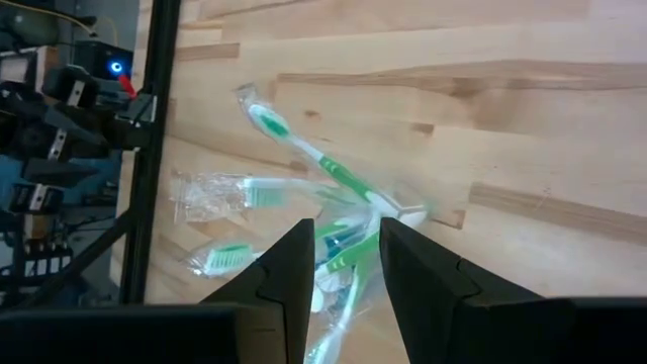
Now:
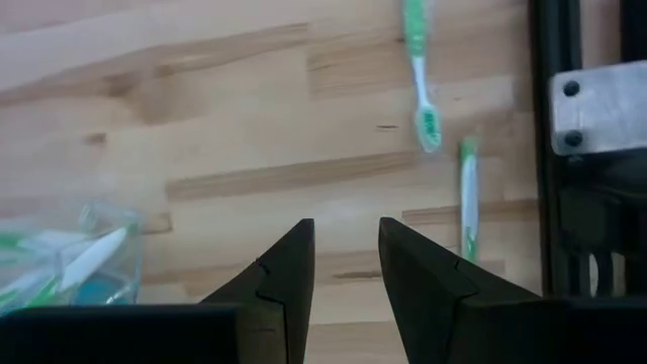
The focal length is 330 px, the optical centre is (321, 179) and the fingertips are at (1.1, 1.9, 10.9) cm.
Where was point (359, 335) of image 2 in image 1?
out of view
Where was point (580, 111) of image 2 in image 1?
out of view
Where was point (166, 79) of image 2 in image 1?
[515, 91]
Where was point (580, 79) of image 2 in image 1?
out of view
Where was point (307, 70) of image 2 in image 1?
out of view
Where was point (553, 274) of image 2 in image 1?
out of view
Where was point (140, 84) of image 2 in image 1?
[485, 91]
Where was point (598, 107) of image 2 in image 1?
out of view
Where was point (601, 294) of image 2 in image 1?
out of view
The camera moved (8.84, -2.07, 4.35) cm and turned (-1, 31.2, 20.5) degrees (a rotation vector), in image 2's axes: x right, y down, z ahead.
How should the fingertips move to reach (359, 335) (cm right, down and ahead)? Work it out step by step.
Same point in image 1: out of view, so can't triangulate
Depth ≈ 26.3 cm
Right of the camera = (x - centre x) · depth / focal length = (359 - 321) · 26.3 / 330 = 3.0 cm
Down from the camera = (y - centre y) · depth / focal length = (335 - 179) · 26.3 / 330 = 12.4 cm
Offset = (right, down, depth) - fingertips = (3.0, 12.4, 26.3) - (1.1, 1.9, 10.9) = (1.9, 10.5, 15.4) cm
If I closed now, would that point be between the fingertips? no
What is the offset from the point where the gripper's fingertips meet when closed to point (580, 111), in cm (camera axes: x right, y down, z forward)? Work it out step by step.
Same point in image 1: out of view, so can't triangulate
Depth ≈ 19.5 cm
Right of the camera ≈ 15.6 cm
Down from the camera ≈ -4.0 cm
Offset = (right, down, depth) - fingertips = (15.6, -4.0, 19.5) - (1.1, 1.9, 10.9) = (14.5, -5.9, 8.6) cm
If I closed now, would that point be between the fingertips? no
